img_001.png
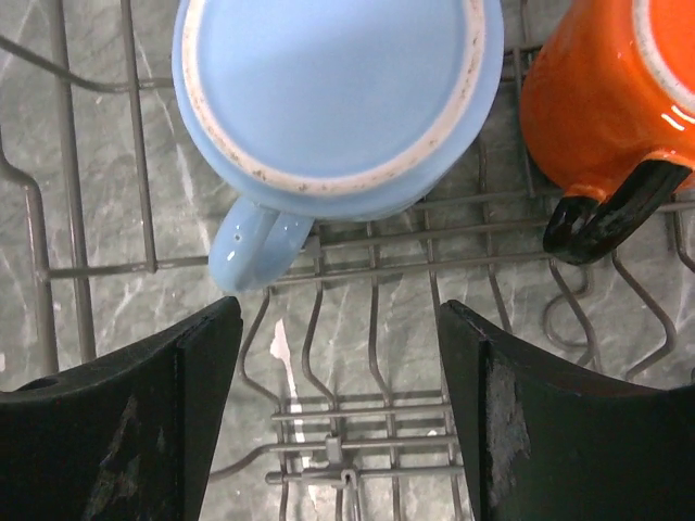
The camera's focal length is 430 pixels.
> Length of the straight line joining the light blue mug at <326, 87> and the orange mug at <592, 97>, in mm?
roughly 83 millimeters
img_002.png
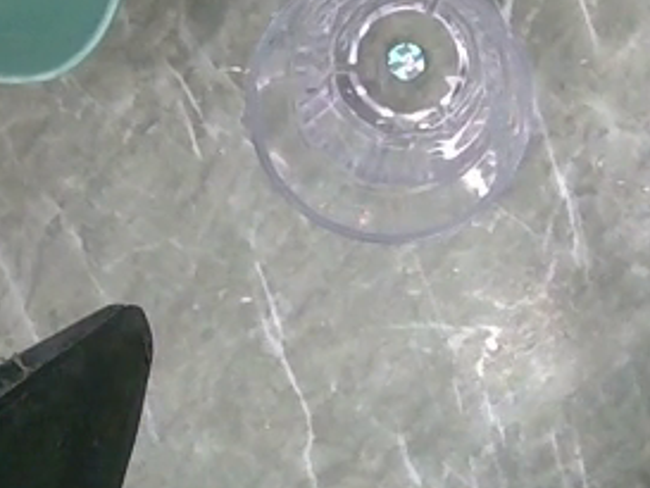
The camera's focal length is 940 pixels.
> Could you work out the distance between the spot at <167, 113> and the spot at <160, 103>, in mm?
roughly 5 millimeters
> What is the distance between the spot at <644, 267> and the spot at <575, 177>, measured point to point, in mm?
roughly 48 millimeters
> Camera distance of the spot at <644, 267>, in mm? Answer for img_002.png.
roughly 368 millimeters
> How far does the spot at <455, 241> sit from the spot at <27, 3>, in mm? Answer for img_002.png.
roughly 186 millimeters
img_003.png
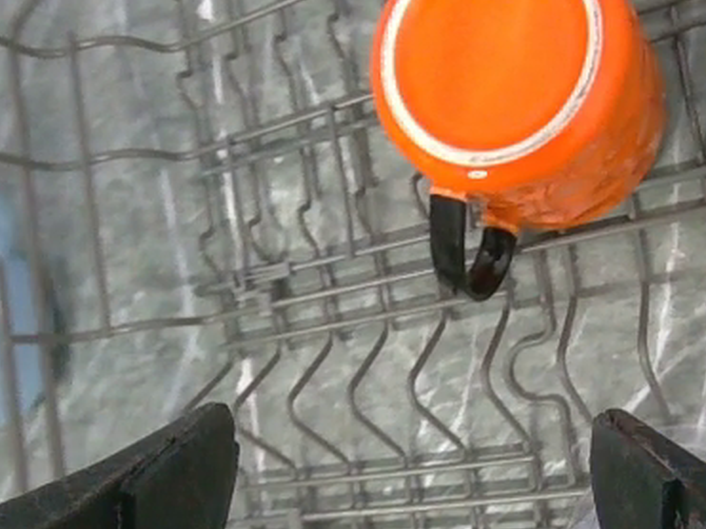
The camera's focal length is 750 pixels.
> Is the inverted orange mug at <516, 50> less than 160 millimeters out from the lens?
no
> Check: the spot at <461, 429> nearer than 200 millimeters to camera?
no
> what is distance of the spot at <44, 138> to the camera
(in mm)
roughly 460 millimeters
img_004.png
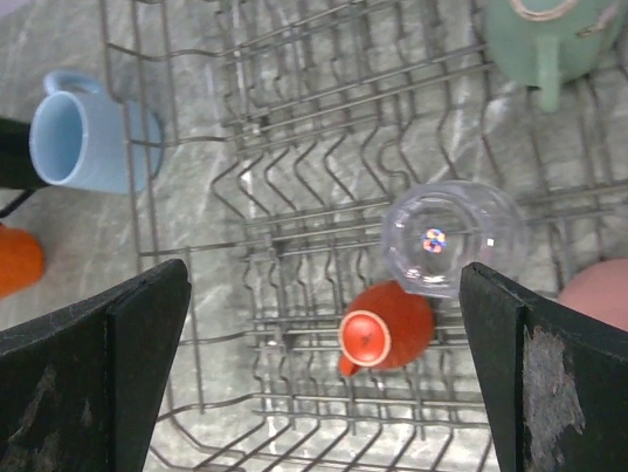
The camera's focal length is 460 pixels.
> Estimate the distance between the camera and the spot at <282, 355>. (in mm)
roughly 431 millimeters
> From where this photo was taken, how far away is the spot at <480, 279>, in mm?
roughly 131 millimeters
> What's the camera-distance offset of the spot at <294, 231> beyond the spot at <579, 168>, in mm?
roughly 121 millimeters
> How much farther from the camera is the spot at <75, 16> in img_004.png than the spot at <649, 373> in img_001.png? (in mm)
370 millimeters
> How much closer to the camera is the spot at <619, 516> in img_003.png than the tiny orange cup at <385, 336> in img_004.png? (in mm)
182 millimeters
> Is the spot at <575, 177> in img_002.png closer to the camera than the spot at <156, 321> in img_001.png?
no
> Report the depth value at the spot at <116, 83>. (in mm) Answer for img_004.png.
roughly 538 millimeters
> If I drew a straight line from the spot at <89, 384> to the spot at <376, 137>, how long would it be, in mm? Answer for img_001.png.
roughly 93 millimeters
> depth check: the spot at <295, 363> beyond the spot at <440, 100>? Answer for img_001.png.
yes
